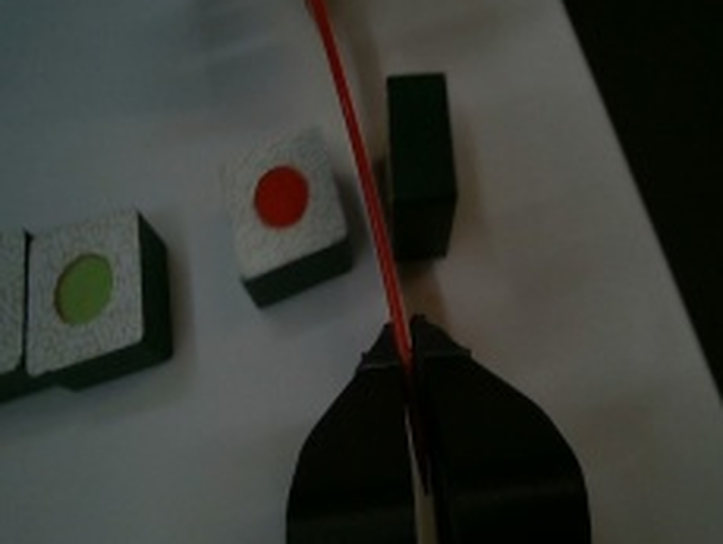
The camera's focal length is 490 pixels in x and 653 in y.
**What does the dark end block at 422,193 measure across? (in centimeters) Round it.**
Around 2 cm across.

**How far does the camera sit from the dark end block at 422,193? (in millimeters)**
I'd estimate 144 mm.

